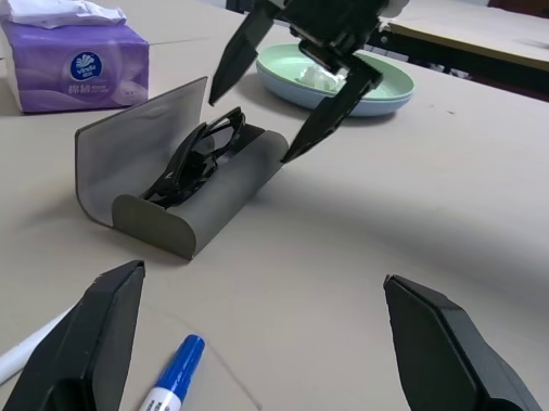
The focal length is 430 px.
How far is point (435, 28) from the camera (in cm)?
127.3
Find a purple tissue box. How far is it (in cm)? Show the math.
Pixel: (75, 66)
Opposite edges: (73, 110), (75, 25)
Size in pixels = sqrt((75 - 73)**2 + (110 - 25)**2) = 85 px
Physical size ~ 7.5 cm
Depth = focal length * physical size / size in pixels = 430 * 7.5 / 85 = 37.9 cm
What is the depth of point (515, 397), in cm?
7.8
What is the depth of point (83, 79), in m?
0.39
